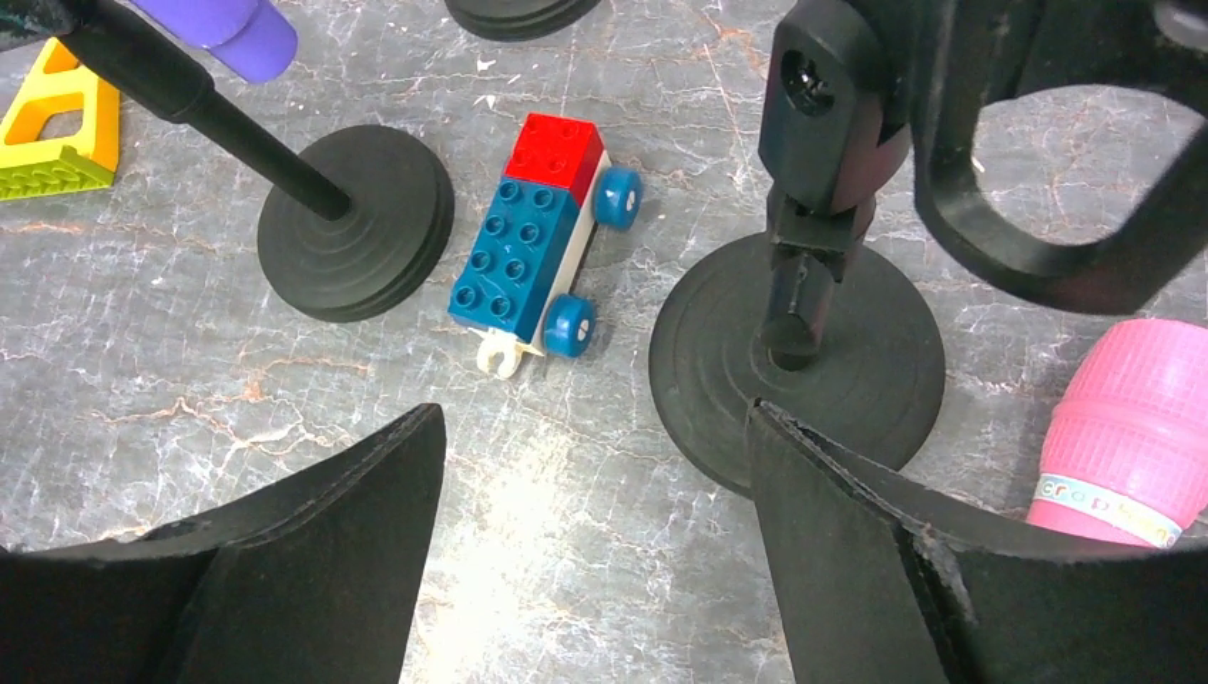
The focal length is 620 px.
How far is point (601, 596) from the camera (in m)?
0.249
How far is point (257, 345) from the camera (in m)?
0.325
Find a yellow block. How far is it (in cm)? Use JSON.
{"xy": [60, 164], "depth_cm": 36.8}
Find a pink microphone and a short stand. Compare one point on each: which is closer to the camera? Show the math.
Pink microphone: pixel (1121, 488), depth ~ 18.8 cm
Short stand: pixel (866, 392), depth ~ 23.2 cm
Comparison: 18.8 < 23.2
Answer: pink microphone
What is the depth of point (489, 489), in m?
0.273
